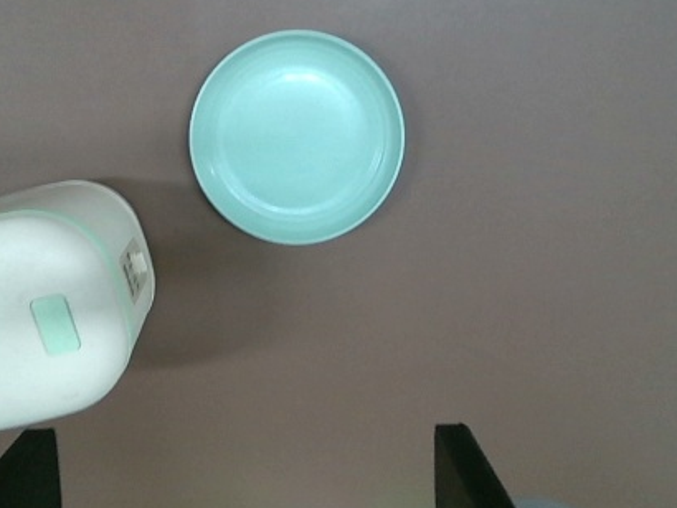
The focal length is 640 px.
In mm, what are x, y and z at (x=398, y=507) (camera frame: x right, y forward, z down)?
(67, 751, 286)

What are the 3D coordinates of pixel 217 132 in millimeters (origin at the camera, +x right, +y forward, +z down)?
(-114, 586, -114)

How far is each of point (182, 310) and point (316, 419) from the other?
189 millimetres

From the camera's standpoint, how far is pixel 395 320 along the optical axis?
2.217ft

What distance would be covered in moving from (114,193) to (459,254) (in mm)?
345

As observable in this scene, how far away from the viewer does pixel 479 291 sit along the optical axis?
0.672 metres

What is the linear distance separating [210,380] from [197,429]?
0.062 m

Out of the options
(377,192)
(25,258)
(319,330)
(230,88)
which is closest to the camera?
(25,258)

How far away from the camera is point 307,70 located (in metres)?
0.580

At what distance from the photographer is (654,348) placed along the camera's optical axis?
2.332 feet

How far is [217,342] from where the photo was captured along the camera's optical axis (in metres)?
0.668

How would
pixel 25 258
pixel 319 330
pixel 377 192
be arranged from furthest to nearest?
pixel 319 330, pixel 377 192, pixel 25 258

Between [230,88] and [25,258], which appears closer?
[25,258]

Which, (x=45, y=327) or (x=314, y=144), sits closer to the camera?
(x=45, y=327)

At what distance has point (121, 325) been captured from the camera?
0.483 meters

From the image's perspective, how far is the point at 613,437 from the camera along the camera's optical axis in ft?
2.437

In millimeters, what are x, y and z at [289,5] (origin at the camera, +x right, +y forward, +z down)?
(-45, 566, -228)

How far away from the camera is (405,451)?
0.727 m

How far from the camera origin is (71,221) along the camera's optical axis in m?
0.467

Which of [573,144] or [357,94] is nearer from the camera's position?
[357,94]

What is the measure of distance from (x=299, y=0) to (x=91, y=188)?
25.8 centimetres

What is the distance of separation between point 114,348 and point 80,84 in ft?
0.855

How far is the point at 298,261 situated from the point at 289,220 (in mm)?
48
